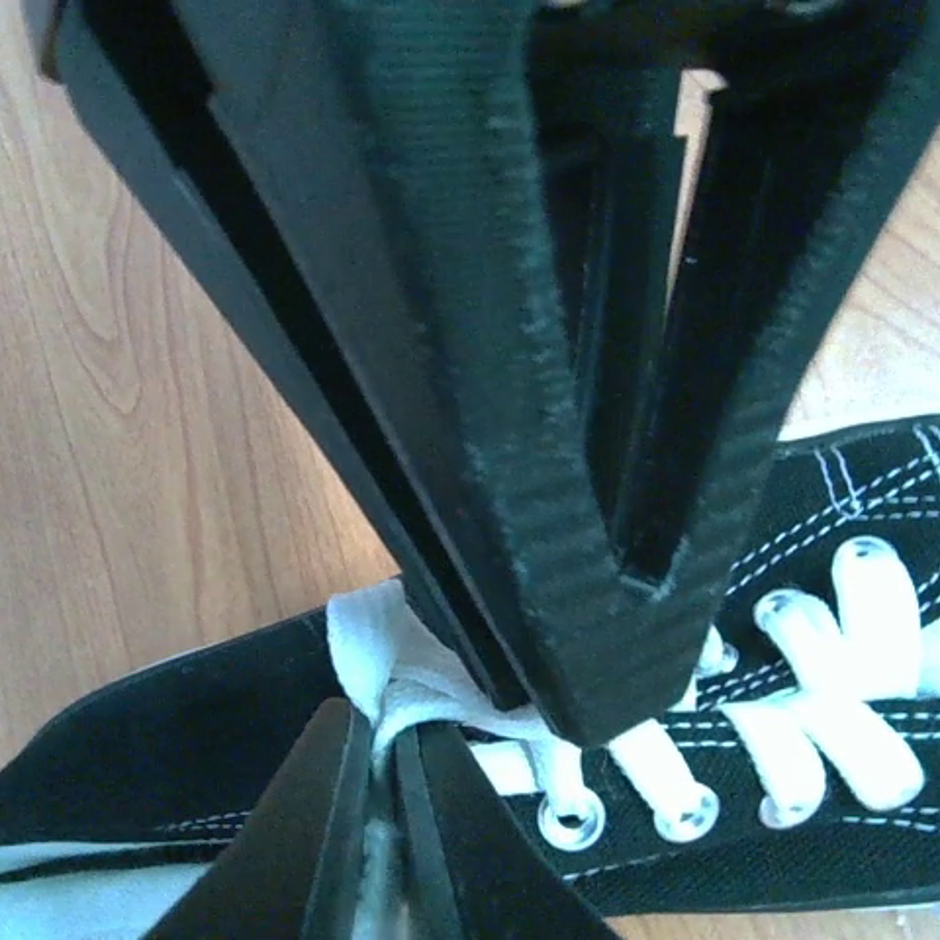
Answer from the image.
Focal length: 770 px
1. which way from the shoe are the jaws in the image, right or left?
Left.
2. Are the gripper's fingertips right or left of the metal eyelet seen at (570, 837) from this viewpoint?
Left.
